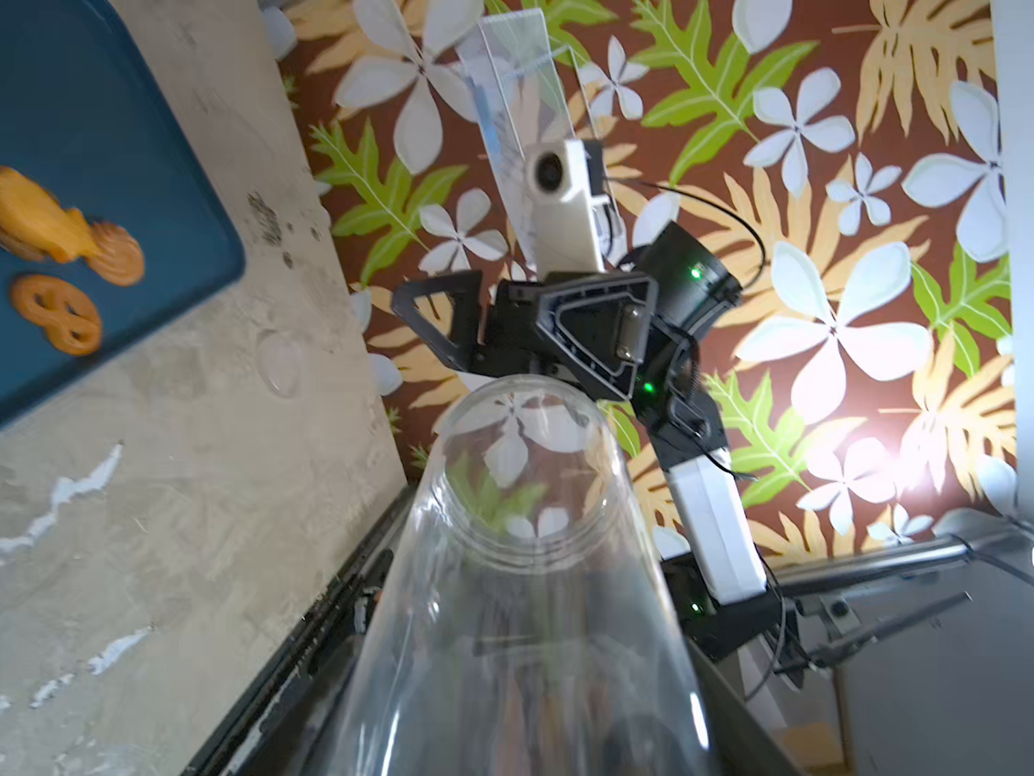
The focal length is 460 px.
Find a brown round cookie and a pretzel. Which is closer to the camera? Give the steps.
Brown round cookie: pixel (120, 263), depth ≈ 32.0 cm
Pretzel: pixel (52, 303), depth ≈ 27.7 cm
Comparison: 27.7 < 32.0
Closer: pretzel
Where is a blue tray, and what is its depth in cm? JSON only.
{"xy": [20, 83], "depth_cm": 29.0}
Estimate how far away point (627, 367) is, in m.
0.25
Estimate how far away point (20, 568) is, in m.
0.24
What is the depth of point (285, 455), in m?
0.47
